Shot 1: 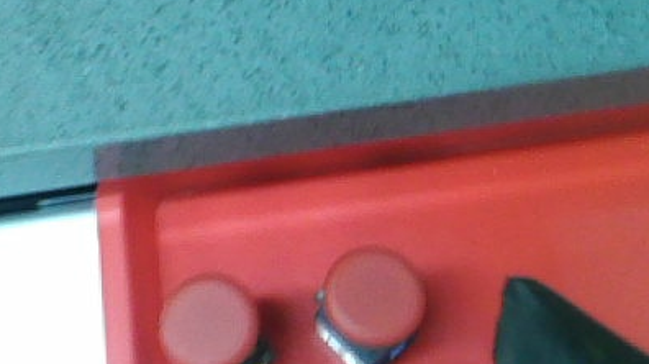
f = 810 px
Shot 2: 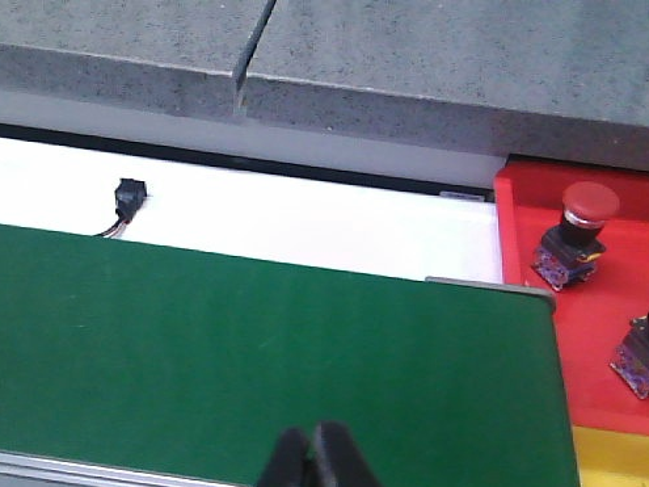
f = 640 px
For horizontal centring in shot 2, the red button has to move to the left.
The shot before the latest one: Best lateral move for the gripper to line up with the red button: left.
